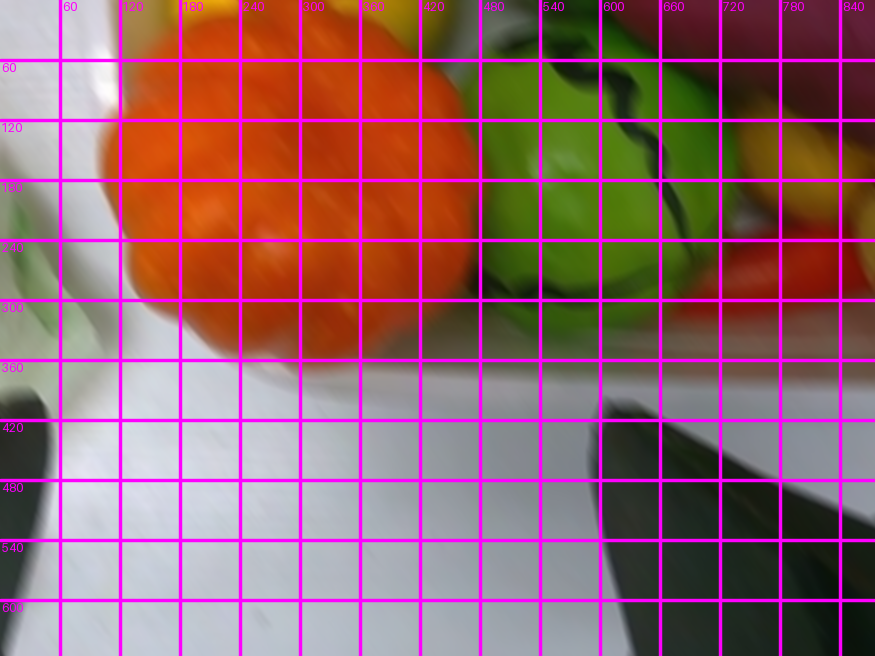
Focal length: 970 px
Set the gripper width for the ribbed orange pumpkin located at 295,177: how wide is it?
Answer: 3.0 inches
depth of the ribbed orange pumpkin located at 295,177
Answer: 7.3 inches
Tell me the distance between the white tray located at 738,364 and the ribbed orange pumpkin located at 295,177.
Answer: 5.0 inches
